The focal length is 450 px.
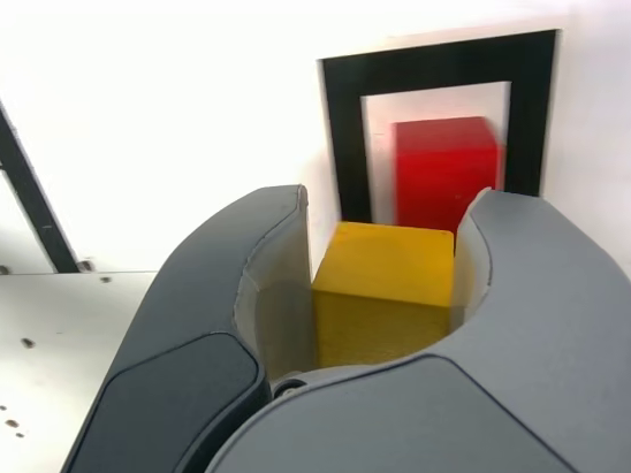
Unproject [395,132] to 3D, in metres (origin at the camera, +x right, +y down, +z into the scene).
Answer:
(0.036, -0.046, 0.200)

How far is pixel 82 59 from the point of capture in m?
0.212

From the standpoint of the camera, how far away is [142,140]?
230 mm

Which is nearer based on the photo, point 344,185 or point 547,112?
point 547,112

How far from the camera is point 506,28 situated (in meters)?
0.181

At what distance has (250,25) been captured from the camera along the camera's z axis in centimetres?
19.4

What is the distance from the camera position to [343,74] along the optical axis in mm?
199

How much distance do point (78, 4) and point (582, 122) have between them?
0.230 m

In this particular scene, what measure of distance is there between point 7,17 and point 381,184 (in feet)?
0.643

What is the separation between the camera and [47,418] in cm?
37.8

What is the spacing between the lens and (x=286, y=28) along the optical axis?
19.2 cm

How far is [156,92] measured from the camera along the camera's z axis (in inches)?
8.49

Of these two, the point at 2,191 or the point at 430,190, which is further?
the point at 2,191

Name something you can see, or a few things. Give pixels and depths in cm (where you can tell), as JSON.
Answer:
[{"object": "red cube", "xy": [448, 173], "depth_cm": 17.7}, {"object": "yellow cube", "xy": [384, 290]}]

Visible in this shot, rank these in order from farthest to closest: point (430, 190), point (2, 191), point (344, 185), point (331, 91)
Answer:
point (2, 191) → point (344, 185) → point (331, 91) → point (430, 190)

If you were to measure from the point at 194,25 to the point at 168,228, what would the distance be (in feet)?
0.365

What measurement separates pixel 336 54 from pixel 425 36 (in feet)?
0.124

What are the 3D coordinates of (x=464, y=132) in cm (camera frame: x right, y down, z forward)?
(6.2, -4.3, 18.7)
